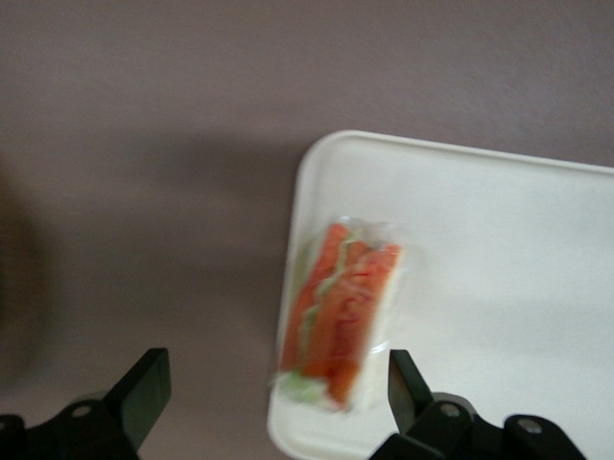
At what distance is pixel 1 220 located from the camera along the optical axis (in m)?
0.300

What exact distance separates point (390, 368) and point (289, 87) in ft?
0.613

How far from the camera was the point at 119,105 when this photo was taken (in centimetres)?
26.3

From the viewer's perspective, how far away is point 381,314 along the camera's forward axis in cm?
23.3

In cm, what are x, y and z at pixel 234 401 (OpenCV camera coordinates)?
(-6.5, 14.3, 31.9)

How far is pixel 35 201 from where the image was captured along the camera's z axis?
0.291 m

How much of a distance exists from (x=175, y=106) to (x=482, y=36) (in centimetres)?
20.3

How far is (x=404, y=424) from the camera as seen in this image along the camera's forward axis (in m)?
0.122

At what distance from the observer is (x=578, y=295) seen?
0.844 ft

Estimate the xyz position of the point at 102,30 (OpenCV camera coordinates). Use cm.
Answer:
(-14.1, -13.9, 25.1)

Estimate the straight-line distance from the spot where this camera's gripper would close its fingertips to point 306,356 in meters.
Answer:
0.071

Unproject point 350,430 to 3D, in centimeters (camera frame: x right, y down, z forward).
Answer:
(3.4, 16.3, 30.8)

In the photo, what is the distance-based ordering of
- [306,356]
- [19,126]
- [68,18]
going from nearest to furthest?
[306,356], [68,18], [19,126]

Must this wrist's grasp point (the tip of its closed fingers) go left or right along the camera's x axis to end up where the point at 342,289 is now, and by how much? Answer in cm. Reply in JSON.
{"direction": "right", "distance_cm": 3.3}

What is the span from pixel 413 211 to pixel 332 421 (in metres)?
0.186

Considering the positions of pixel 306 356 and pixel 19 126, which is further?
pixel 19 126

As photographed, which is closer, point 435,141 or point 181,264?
point 435,141

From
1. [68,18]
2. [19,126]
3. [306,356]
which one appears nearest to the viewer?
[306,356]

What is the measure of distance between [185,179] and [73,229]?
0.106 meters

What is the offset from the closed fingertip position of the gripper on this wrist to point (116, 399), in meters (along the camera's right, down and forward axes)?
(-0.047, -0.002, -0.050)

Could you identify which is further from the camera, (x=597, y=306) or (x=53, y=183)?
(x=53, y=183)

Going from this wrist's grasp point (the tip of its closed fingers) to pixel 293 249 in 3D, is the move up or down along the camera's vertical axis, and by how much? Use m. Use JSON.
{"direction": "up", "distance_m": 0.042}

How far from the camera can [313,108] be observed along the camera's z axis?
0.247m

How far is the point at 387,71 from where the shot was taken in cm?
23.5

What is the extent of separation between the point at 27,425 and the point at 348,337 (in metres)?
0.346

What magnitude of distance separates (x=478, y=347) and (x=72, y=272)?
32.7cm

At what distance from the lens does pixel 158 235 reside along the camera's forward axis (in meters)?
0.286
